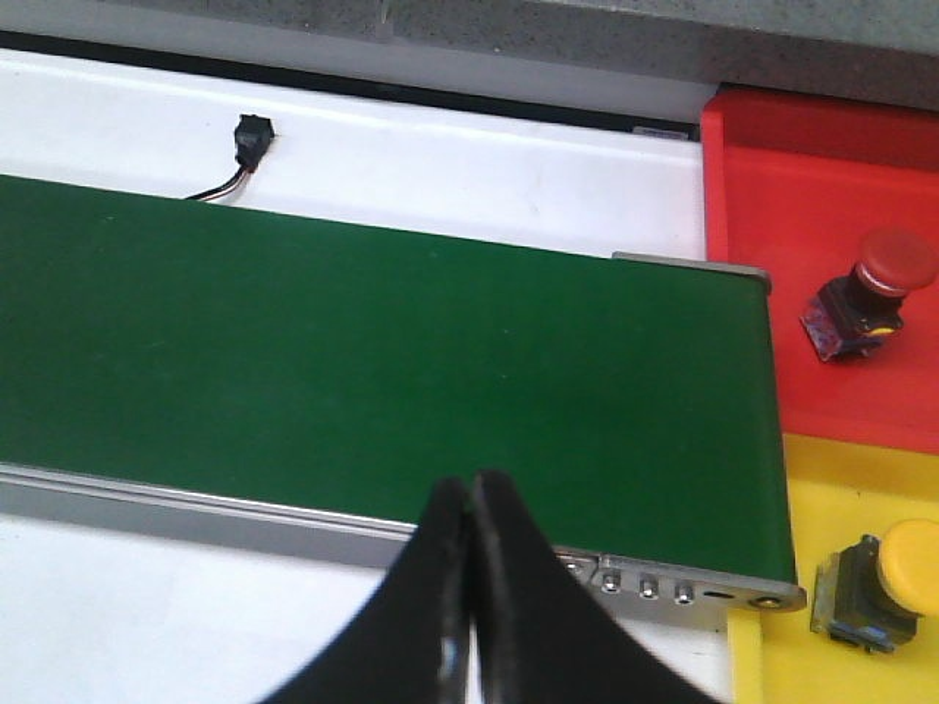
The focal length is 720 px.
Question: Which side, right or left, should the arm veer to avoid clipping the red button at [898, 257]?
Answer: left

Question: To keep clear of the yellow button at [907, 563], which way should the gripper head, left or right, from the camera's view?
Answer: left

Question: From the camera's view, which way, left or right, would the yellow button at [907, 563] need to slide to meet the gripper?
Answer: left

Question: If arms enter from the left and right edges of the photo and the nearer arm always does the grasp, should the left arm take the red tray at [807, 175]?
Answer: no

